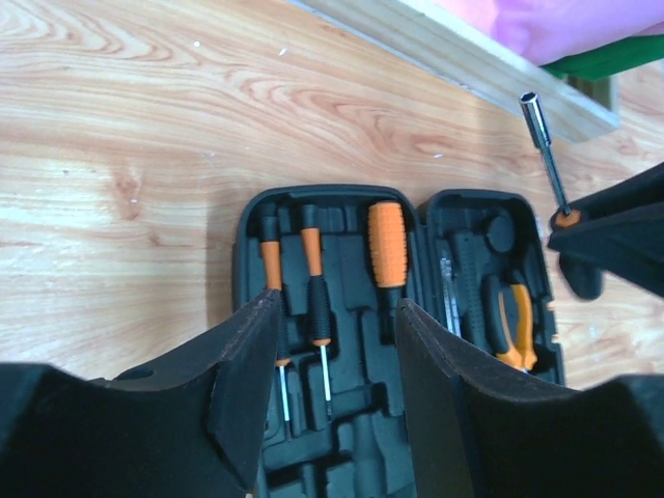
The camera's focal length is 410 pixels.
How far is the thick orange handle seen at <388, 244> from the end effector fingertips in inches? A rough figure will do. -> around 6 in
